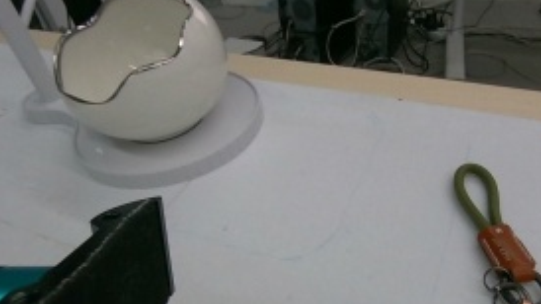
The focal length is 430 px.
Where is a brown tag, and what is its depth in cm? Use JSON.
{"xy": [506, 251], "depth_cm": 25.3}
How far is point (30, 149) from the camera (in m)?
0.394
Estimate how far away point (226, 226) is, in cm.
30.4
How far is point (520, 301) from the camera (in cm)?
23.5
